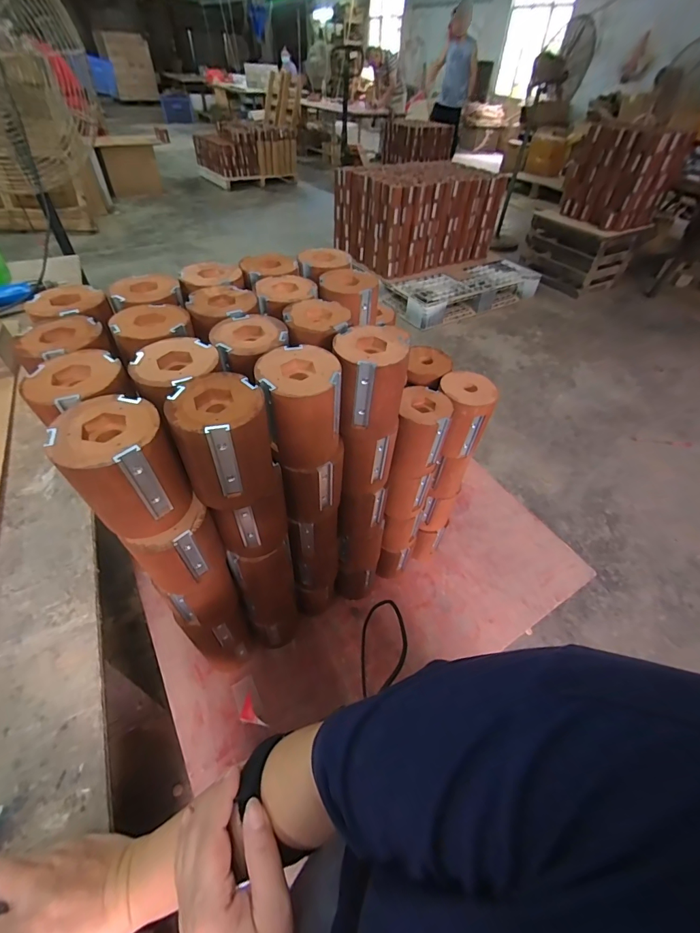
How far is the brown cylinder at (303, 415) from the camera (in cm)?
38.4
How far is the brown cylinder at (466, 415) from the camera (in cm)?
54.9
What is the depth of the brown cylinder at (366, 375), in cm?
42.0
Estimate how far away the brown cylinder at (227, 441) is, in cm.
35.1
